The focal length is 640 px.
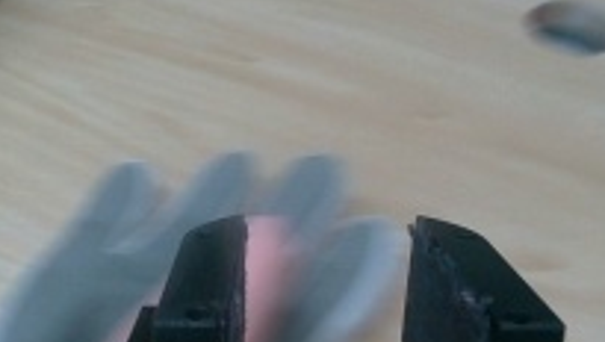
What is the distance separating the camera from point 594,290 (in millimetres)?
245

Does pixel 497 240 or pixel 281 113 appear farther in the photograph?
pixel 281 113

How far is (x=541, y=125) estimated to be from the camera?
1.014 feet

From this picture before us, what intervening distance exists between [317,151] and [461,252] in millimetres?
201

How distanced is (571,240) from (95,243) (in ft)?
0.608

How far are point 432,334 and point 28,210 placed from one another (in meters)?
0.218

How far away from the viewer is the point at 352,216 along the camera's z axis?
0.875 ft

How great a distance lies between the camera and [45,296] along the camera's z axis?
0.195m

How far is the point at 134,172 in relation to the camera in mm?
268

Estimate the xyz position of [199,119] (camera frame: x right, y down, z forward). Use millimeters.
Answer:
(-49, -24, 305)

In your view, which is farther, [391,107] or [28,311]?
[391,107]

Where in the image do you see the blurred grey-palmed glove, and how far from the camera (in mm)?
[98,281], 208 mm

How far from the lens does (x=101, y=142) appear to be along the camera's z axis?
0.961 feet

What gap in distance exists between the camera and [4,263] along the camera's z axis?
9.60 inches

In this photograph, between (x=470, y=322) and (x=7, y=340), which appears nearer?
(x=470, y=322)

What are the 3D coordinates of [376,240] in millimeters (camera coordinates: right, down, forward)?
(25, 24, 221)

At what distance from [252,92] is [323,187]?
80mm

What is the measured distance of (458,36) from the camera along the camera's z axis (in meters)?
0.356
